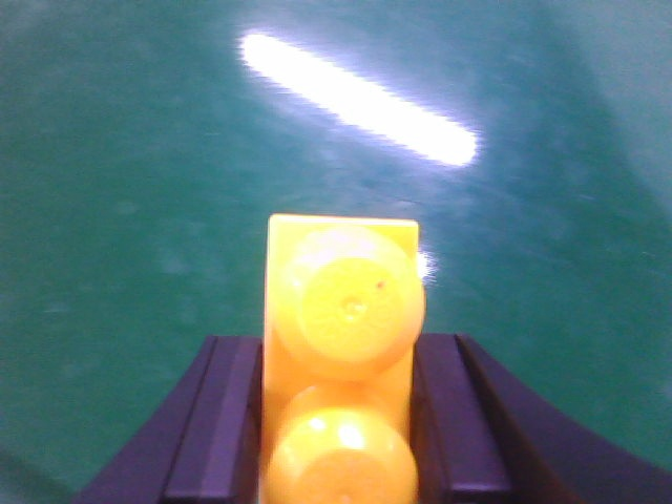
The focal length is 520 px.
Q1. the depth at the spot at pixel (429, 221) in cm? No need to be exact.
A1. Approximately 32 centimetres.

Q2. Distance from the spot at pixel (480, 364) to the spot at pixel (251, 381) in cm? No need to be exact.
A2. About 4 centimetres.

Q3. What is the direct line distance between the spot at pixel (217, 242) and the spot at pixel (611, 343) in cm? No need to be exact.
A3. Just about 24 centimetres.

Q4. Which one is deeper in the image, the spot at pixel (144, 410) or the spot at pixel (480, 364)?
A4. I'd go with the spot at pixel (144, 410).

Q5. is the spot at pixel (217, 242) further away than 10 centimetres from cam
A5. yes

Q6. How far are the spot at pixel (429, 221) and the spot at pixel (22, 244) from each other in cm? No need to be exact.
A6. Roughly 23 centimetres.

